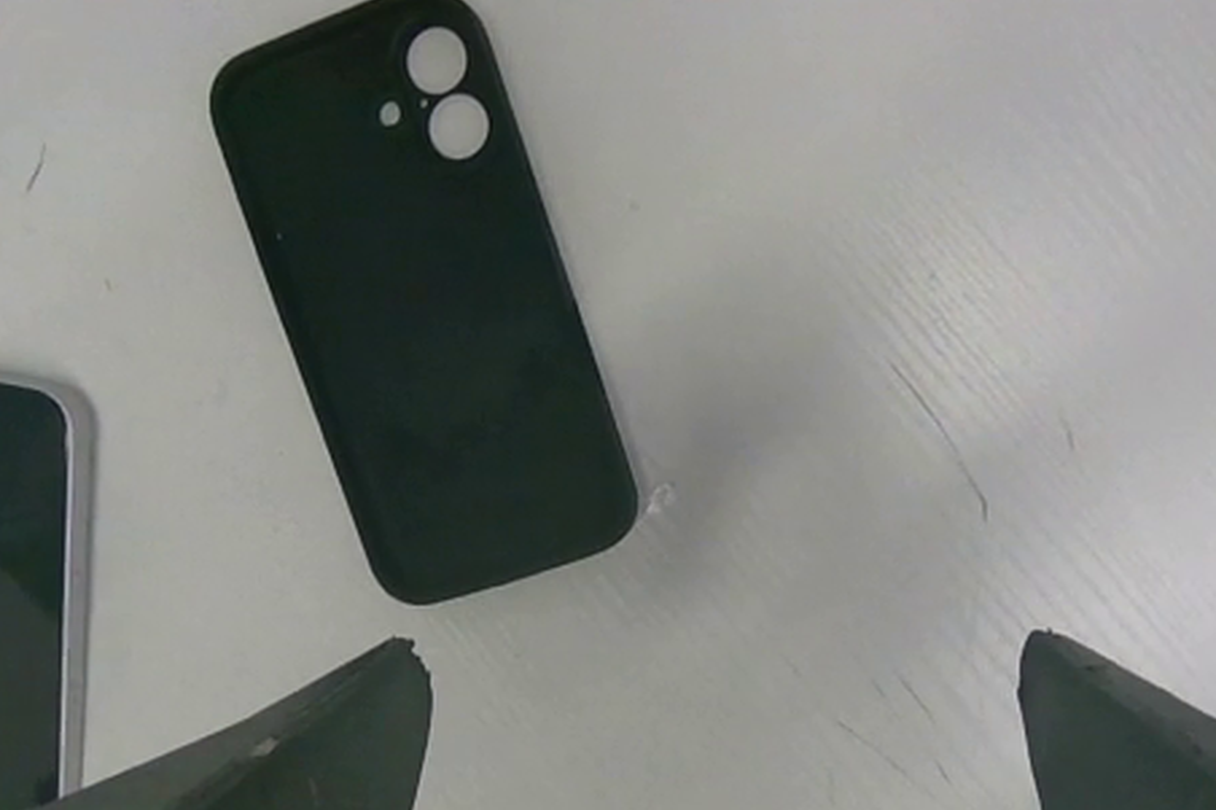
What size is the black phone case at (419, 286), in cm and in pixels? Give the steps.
Physical size ≈ 15.2 cm
Edge pixels: (330, 19), (516, 578)
Size in the image = √((516 - 330)² + (578 - 19)²) = 589 px
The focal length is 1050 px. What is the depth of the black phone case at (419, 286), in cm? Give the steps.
Depth = focal length × physical size / size in the image = 1050 × 15.2 / 589 = 27.1 cm
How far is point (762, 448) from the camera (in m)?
0.276
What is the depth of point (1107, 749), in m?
0.114
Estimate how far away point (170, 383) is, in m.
0.289
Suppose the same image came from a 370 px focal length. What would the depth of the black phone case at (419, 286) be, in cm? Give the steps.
Depth = focal length × physical size / size in the image = 370 × 15.2 / 589 = 9.5 cm
